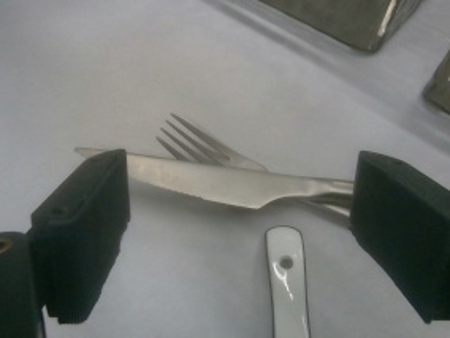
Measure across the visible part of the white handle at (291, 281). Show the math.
True size ≈ 1.4 cm
Opposite edges: (272, 283), (305, 281)
Size in the image = sqrt((305 - 272)^2 + (283 - 281)^2) = 33 px
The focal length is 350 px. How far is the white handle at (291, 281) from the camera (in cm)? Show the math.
Depth = focal length * true size / size in the image = 350 * 1.4 / 33 = 14.8 cm
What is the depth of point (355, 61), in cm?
21.9
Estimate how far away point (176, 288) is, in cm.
16.0
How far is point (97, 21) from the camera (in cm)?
26.1
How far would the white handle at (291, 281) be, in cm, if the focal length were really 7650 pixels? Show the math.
Depth = focal length * true size / size in the image = 7650 * 1.4 / 33 = 324.5 cm
